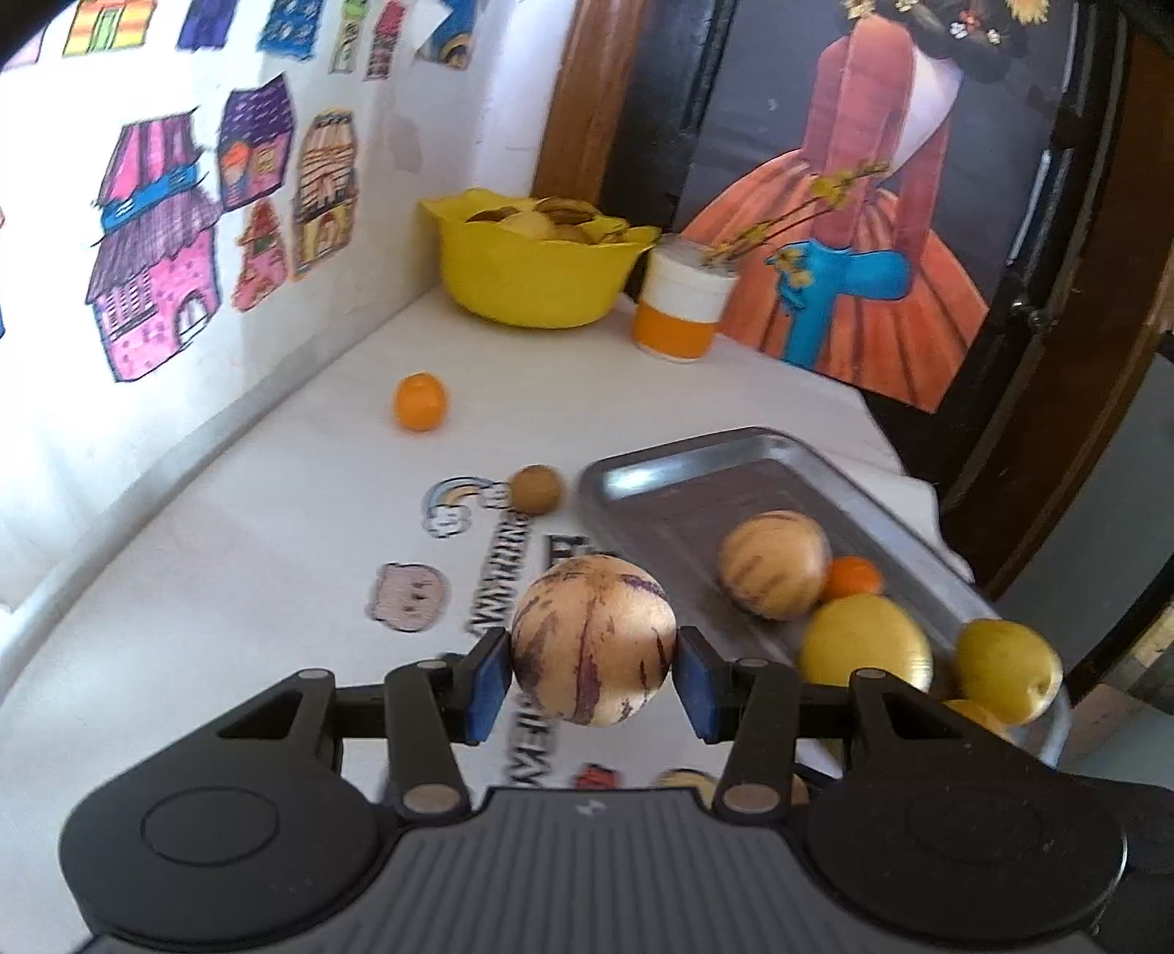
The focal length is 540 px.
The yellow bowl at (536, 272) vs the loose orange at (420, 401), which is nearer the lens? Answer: loose orange
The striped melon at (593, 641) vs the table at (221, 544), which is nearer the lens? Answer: striped melon
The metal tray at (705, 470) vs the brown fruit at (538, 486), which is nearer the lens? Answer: brown fruit
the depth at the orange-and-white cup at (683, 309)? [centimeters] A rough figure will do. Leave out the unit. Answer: 46
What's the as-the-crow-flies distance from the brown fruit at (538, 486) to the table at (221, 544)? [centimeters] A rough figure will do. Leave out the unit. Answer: 16
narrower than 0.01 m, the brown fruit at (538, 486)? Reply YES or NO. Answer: NO
